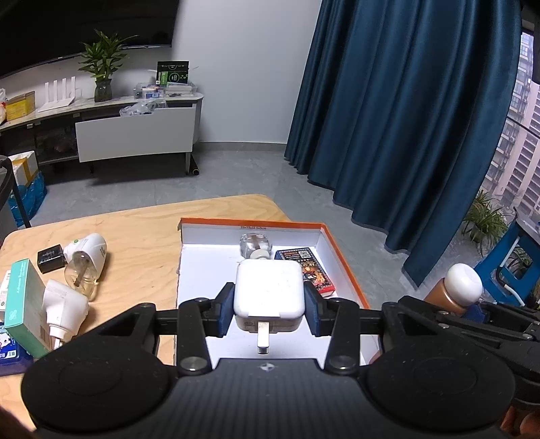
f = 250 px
Which is at a greater distance from the camera, pixel x=192, y=197 or pixel x=300, y=50?
pixel x=300, y=50
Is pixel x=190, y=63 at a shallower depth than pixel x=110, y=92? True or false?
false
Estimate how far pixel x=190, y=63 lies from pixel x=192, y=197 in the physical scene. (in millimetres) No need to be exact.
about 880 mm
I'd like the distance from the camera to pixel x=419, y=170. (in millimetres) No need to be exact.
about 960 mm
How far off is pixel x=184, y=354 from whoever took this picture? (in millimetres) No need to be exact.
about 65 mm
Tell me the distance between the camera and pixel x=263, y=289. (in millimetres) No need to be exact.
about 137 mm
